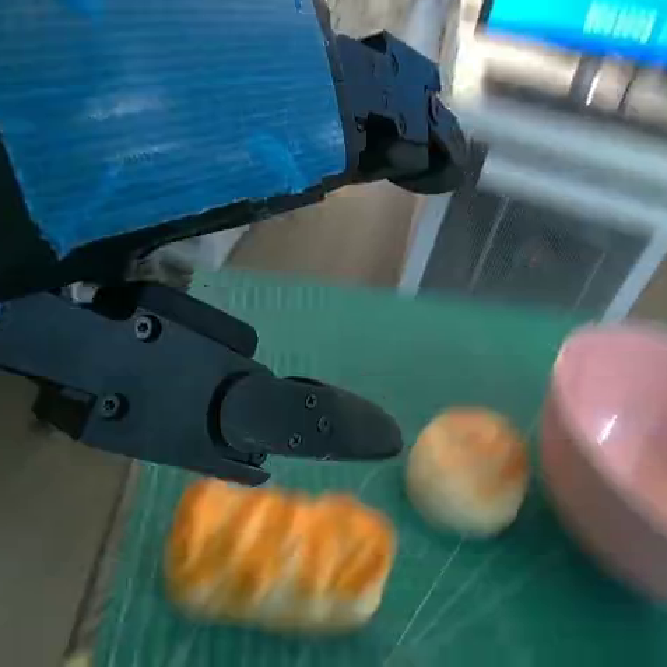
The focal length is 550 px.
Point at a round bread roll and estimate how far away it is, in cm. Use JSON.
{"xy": [467, 460], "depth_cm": 33.1}
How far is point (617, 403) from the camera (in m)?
0.407
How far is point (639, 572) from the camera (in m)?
0.272
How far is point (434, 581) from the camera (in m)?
0.314
